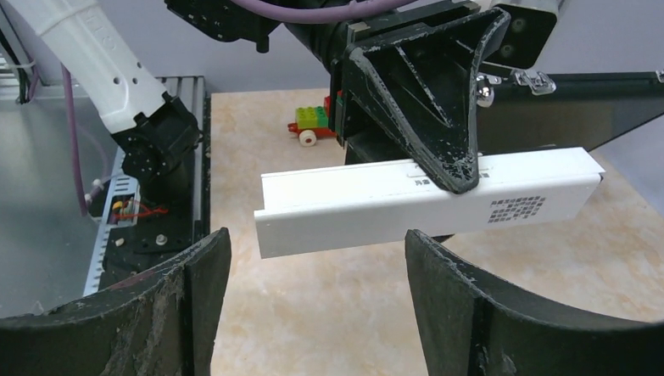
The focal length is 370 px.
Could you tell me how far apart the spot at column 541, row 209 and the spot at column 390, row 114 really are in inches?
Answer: 3.3
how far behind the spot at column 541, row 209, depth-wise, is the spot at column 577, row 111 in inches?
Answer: 10.2
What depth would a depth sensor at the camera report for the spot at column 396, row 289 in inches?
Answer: 18.1
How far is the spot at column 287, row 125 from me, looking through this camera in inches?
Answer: 25.8
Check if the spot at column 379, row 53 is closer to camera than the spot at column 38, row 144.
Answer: Yes.
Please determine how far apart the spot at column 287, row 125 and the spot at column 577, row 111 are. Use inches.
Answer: 17.0
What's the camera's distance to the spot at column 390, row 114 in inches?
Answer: 6.4
